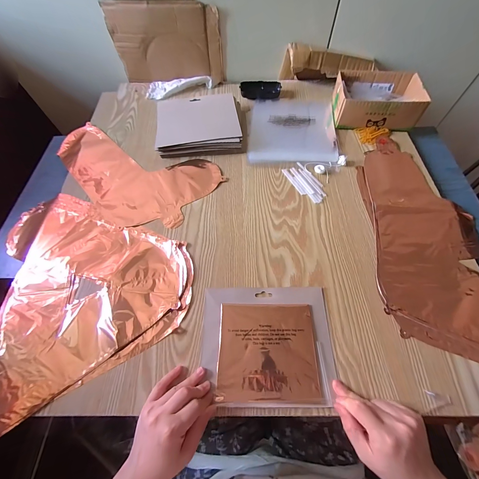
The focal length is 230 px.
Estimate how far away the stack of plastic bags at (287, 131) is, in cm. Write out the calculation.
Endpoints: (248, 131), (335, 131)
Physical size ≈ 21.6 cm
Size in the image = 335 - 248 = 87 px
Distance from the camera = focal length × physical size / size in the image = 230 × 21.6 / 87 = 57.1 cm
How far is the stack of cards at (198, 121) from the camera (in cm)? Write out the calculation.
Endpoints: (156, 131), (239, 120)
Physical size ≈ 20.3 cm
Size in the image = √((239 - 156)² + (131 - 120)²) = 84 px
Distance from the camera = focal length × physical size / size in the image = 230 × 20.3 / 84 = 55.6 cm
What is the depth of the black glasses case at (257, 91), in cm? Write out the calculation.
Endpoints: (240, 90), (280, 90)
Physical size ≈ 11.1 cm
Size in the image = 280 - 240 = 40 px
Distance from the camera = focal length × physical size / size in the image = 230 × 11.1 / 40 = 63.8 cm
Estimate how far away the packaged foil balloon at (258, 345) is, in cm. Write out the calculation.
Endpoints: (201, 347), (332, 347)
Physical size ≈ 19.8 cm
Size in the image = 332 - 201 = 131 px
Distance from the camera = focal length × physical size / size in the image = 230 × 19.8 / 131 = 34.8 cm
